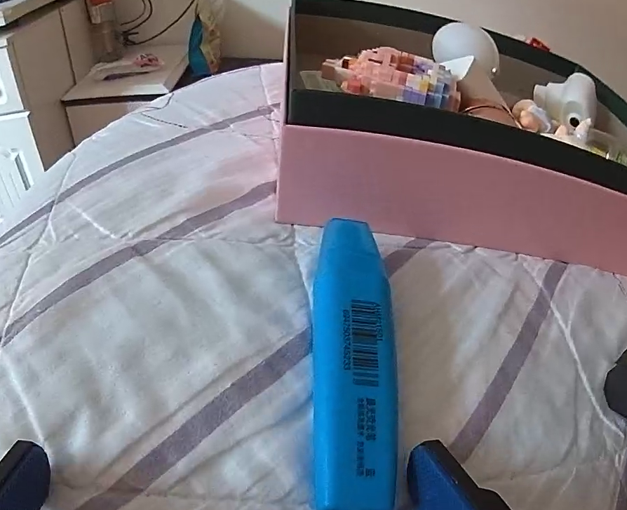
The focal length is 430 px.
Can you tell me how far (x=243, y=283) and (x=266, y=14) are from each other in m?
1.279

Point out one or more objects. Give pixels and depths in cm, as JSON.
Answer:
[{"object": "blue highlighter pen", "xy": [352, 367], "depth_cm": 11.8}]

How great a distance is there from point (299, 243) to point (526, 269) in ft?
0.349

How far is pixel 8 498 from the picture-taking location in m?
0.066

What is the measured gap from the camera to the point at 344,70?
0.189 metres

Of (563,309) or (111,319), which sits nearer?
(111,319)

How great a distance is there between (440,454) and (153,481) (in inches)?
2.97

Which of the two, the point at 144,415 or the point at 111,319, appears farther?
the point at 111,319

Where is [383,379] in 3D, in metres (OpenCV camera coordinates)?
(0.021, 0.034, 0.117)

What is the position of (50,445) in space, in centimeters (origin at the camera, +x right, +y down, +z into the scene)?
(-7.1, 5.2, 9.4)

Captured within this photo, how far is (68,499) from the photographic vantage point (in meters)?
0.085

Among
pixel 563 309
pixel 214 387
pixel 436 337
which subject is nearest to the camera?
pixel 214 387

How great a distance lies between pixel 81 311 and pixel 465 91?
20.1cm

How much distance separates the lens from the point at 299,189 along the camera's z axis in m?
0.171

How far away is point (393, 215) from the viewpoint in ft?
0.591

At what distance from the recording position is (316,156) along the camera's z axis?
161mm

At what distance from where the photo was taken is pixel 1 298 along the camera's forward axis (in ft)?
0.424

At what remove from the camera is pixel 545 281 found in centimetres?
18.0
